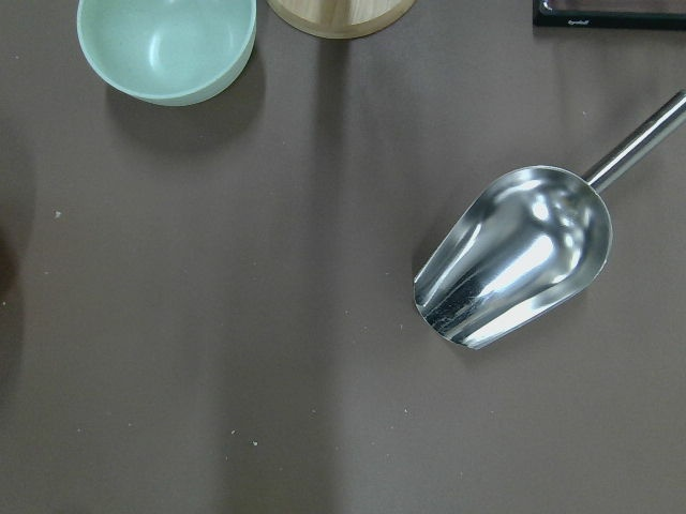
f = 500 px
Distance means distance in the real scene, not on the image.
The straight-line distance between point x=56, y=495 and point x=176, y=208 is 24.3 cm.
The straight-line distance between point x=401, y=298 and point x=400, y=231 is 5.2 cm.
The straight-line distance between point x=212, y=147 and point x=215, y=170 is 2.0 cm.
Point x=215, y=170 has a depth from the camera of 40.6 cm.
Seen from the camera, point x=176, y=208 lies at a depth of 40.4 cm.
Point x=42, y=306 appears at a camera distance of 40.1 cm.
